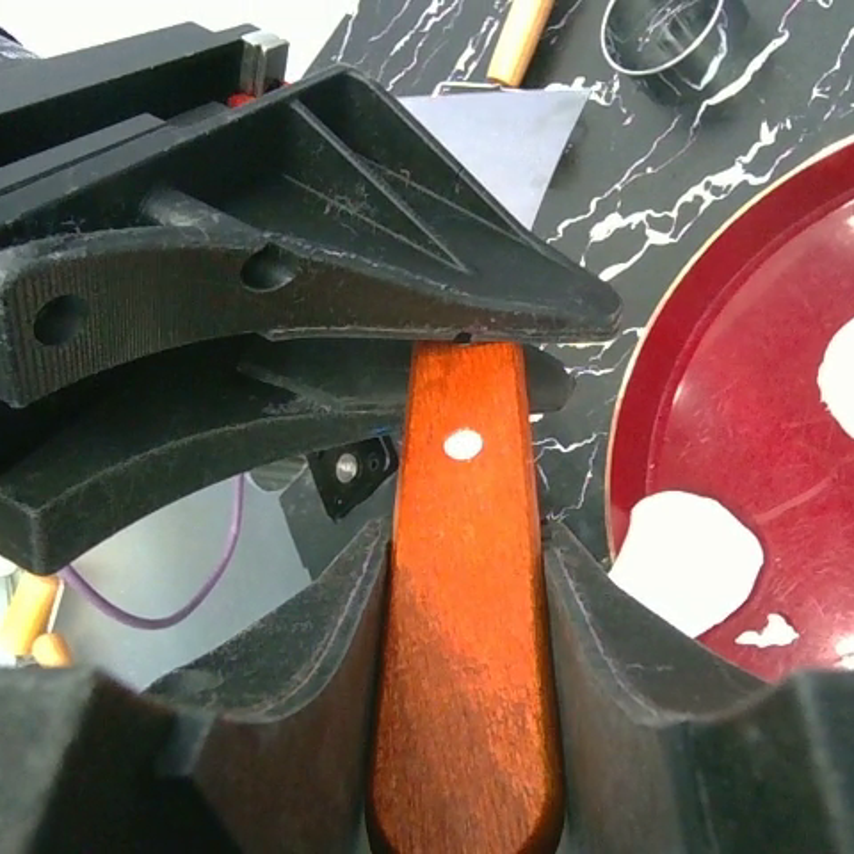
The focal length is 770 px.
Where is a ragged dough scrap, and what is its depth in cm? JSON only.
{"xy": [689, 561], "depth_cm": 35.2}
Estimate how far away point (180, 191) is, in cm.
12.8
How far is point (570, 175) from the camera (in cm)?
45.7
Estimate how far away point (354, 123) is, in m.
0.17
